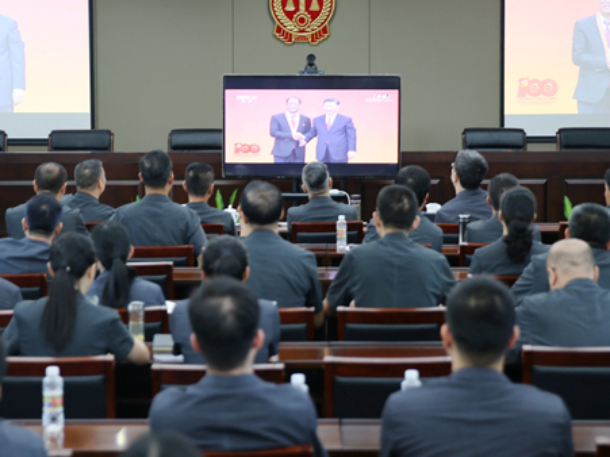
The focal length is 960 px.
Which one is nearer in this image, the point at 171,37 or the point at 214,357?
the point at 214,357

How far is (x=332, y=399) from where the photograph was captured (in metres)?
3.01

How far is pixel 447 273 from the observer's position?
4.17 meters

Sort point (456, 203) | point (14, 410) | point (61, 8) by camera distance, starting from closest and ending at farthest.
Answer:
point (14, 410) < point (456, 203) < point (61, 8)

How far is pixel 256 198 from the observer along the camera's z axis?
4336 millimetres

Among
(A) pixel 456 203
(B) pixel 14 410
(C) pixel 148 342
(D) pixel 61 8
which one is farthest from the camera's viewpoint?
(D) pixel 61 8

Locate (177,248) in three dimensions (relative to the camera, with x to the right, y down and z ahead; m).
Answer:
(-0.68, 0.10, 5.08)

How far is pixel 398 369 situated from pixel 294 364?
0.50 metres

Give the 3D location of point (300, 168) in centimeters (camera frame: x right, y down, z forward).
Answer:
(-4, -55, 867)

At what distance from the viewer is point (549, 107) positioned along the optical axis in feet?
32.8

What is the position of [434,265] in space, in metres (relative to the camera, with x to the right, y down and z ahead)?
(0.56, 0.16, 4.14)

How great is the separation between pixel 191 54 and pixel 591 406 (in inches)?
305

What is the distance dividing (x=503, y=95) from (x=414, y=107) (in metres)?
0.94

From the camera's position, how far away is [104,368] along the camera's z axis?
2.94 meters

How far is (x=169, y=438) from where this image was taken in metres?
1.16

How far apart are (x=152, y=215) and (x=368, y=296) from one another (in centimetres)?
178

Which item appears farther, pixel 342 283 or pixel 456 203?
pixel 456 203

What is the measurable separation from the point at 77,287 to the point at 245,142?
5.38 m

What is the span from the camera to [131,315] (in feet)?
11.8

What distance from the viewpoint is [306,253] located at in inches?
166

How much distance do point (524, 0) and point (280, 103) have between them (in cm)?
306

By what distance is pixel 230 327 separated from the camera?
88.5 inches
